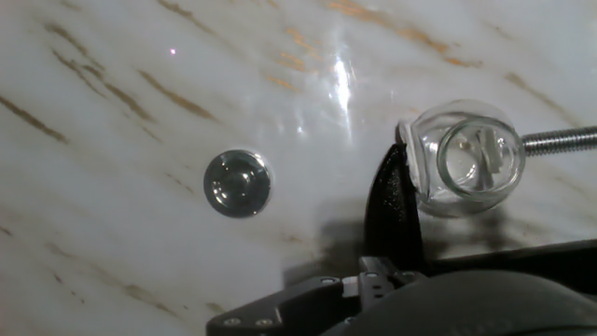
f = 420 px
### Tell me the distance from the camera to point (73, 189).
35.3 cm

### Is the jar near (471, 160) less than 50 cm away from where the picture was taken?
yep

### Distance of point (20, 140) relative to the jar near (471, 160)?
36.9 cm

### How far does the lid near (237, 183) lie from the point of view of this shot?
34.1 cm

### Let me know the depth of point (183, 102).
34.3 cm

